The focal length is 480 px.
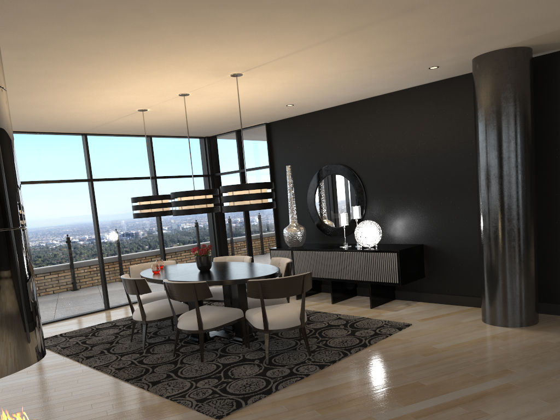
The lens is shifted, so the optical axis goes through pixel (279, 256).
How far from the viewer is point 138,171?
796 centimetres

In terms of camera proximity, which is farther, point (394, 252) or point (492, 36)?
point (394, 252)

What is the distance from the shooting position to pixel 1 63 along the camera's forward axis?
2060 millimetres

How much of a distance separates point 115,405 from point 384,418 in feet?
6.86

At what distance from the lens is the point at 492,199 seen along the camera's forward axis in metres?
4.85

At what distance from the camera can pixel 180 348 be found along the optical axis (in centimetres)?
514

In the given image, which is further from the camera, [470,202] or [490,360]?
[470,202]

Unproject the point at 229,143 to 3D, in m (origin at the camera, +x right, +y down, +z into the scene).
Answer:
(-0.89, -2.00, 8.53)

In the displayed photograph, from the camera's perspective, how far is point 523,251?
4.81 metres

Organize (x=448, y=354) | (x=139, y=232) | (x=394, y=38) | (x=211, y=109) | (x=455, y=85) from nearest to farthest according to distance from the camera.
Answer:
1. (x=394, y=38)
2. (x=448, y=354)
3. (x=455, y=85)
4. (x=211, y=109)
5. (x=139, y=232)

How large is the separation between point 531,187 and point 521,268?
2.65 ft

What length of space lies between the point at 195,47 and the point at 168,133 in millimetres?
4460

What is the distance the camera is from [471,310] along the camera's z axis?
224 inches

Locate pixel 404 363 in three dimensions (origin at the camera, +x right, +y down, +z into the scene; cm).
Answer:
(108, 93, 418)

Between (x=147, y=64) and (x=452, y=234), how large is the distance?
13.0ft

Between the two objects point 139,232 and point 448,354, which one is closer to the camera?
point 448,354

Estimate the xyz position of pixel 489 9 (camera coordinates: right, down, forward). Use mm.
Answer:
(1520, -1792, 3499)

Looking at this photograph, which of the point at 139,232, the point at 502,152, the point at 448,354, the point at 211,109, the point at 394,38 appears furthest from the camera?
the point at 139,232

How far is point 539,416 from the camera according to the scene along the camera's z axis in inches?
120

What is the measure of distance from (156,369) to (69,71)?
9.02 ft

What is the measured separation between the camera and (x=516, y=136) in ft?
15.3

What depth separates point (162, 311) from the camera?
5.27 m

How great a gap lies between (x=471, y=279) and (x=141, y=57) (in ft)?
14.3
